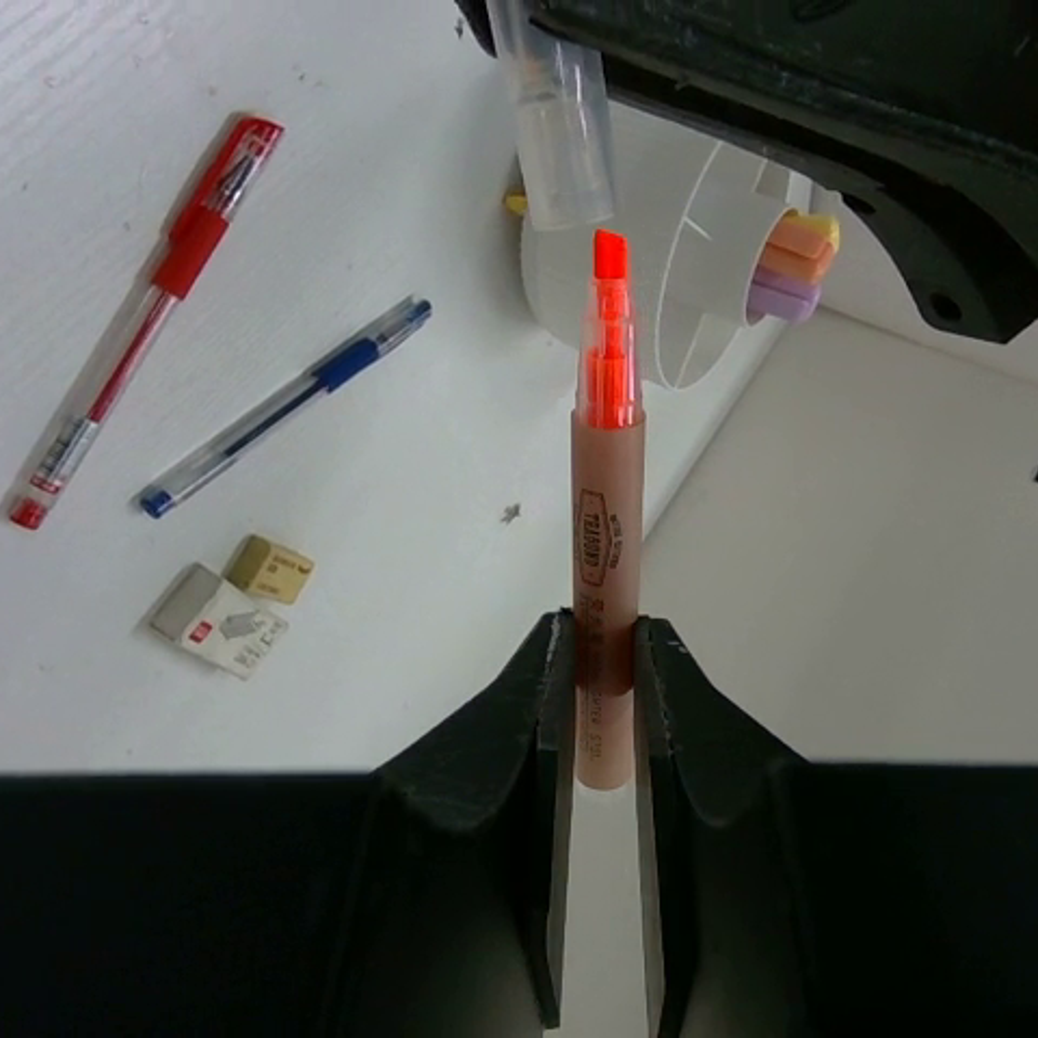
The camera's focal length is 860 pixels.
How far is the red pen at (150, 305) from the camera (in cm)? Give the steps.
Real size ≈ 14.6 cm
Edges: (16, 524), (266, 119)
Size in the image = √((266 − 16)² + (524 − 119)²) = 476 px
Depth = focal length × real size / size in the image = 860 × 14.6 / 476 = 26.4 cm
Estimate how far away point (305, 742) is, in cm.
45.4
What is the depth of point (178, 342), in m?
0.28
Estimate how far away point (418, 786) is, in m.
0.07
